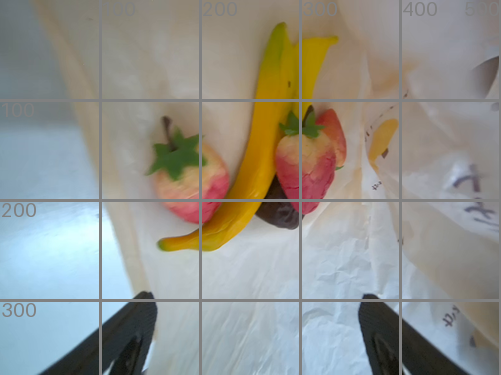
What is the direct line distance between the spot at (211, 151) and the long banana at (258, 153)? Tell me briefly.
Looks like 5.0 cm.
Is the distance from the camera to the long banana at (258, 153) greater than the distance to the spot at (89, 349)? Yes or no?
Yes.
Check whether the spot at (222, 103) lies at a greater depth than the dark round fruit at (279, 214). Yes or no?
No.
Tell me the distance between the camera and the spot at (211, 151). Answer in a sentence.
The camera is 15.8 cm from the spot at (211, 151).
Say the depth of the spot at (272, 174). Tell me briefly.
About 20.1 cm from the camera.
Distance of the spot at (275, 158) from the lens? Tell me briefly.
Approximately 18.4 cm.
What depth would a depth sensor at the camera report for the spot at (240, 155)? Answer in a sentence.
I'd say 20.7 cm.
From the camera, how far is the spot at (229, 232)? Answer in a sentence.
The camera is 19.9 cm from the spot at (229, 232).
